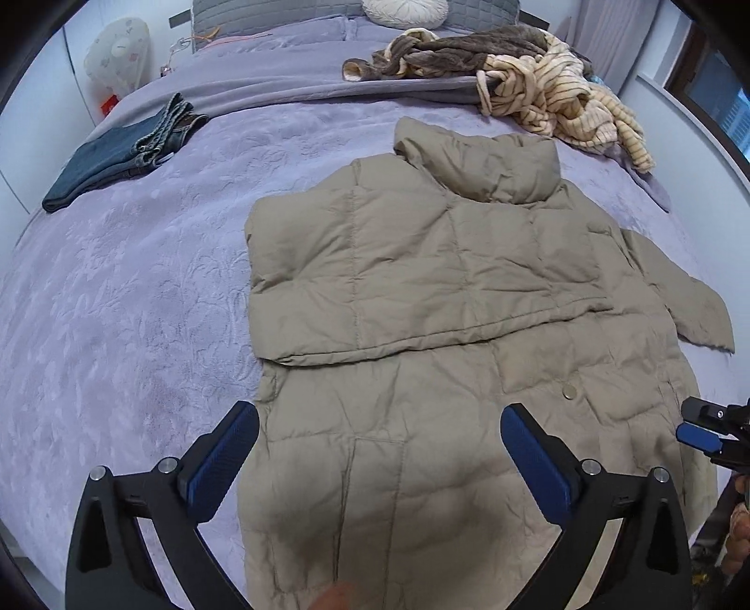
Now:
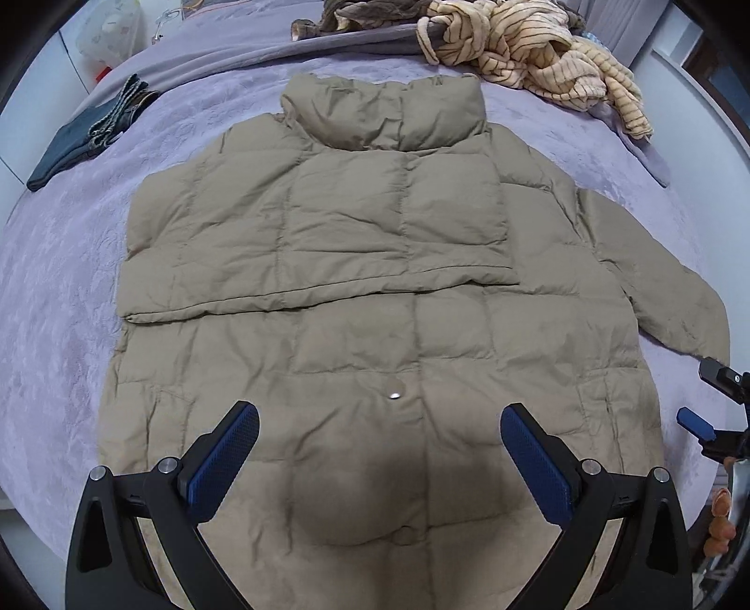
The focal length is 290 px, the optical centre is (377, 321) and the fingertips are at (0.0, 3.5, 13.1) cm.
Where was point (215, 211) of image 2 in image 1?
[387, 247]
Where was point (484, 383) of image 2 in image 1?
[615, 379]
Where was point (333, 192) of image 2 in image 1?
[492, 240]
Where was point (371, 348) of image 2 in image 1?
[552, 365]
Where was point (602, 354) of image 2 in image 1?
[662, 351]
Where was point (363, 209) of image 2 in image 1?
[523, 257]
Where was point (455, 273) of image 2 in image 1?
[583, 305]
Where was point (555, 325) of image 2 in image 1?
[638, 335]
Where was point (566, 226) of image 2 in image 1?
[625, 262]
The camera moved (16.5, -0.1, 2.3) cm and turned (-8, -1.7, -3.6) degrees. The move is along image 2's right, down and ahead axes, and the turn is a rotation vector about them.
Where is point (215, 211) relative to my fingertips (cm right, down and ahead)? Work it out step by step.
Same point in image 1: (387, 247)
Lens distortion: too large to triangulate
Depth ≈ 21.6 cm
Right of the camera ≈ -14.5 cm
Down from the camera ≈ -9.8 cm
Offset = (right, down, depth) − fingertips = (-14.5, -9.8, 21.6) − (0.0, 3.5, 13.1) = (-14.5, -13.3, 8.5) cm
Between the fingers? no
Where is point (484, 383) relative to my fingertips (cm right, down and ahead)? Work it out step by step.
Same point in image 1: (615, 379)
Lens distortion: too large to triangulate
Depth ≈ 19.1 cm
Right of the camera ≈ 7.5 cm
Down from the camera ≈ 4.3 cm
Offset = (right, down, depth) − fingertips = (7.5, 4.3, 19.1) − (0.0, 3.5, 13.1) = (7.5, 0.8, 6.0) cm
Between the fingers? no
